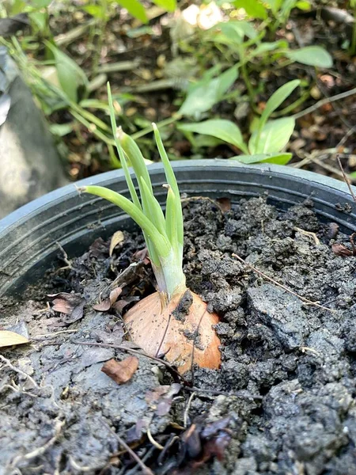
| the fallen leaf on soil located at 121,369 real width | 0.013 meters |
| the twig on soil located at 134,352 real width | 0.002 meters |
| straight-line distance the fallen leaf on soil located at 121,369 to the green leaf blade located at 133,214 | 0.091 meters |
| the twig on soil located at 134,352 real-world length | 0.089 meters |
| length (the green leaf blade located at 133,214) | 0.059 meters |
